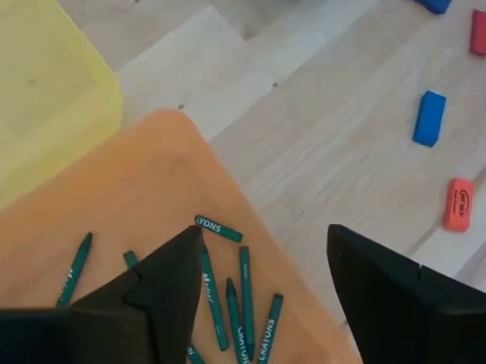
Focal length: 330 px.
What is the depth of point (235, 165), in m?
0.28
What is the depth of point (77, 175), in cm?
25.5
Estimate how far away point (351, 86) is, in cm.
30.0
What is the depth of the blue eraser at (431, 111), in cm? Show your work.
Real size ≈ 5.0 cm
Edges: (424, 145), (435, 93)
Apparent size = √((435 - 424)² + (145 - 93)²) = 53 px
Distance from the camera = focal length × real size / apparent size = 330 × 5.0 / 53 = 31.1 cm
